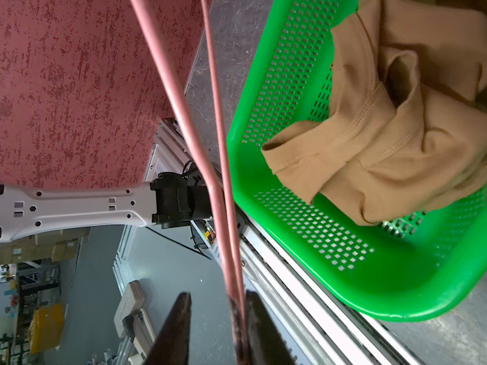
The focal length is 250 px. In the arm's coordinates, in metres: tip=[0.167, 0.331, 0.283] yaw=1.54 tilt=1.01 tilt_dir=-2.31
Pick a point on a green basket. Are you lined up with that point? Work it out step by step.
Green basket: at (402, 269)
Where the gripper would land if lowered vertically: (407, 241)
Offset right in the image ≈ 0.005 m, after correcting for the viewing angle (in raw pixels, the point is left of the landing spot)
Offset up in the image ≈ -0.020 m
Image right, in the arm's axes = (cos(yaw), sin(yaw)) = (cos(1.54), sin(1.54)) = (0.031, 1.000)
Image up, in the arm's axes = (-sin(yaw), cos(yaw)) = (-1.000, 0.031)
Move = offset right × image right + offset up × image up = 0.005 × (0.031, 1.000) + (-0.020) × (-1.000, 0.031) = (0.020, 0.004) m
Target = tip + move = (0.167, 0.331) + (0.020, 0.004) = (0.187, 0.335) m
Length of the move = √(0.020² + 0.004²) = 0.02040 m
Lined up (within 0.02 m)? 0.02040 ≥ 0.02, so no
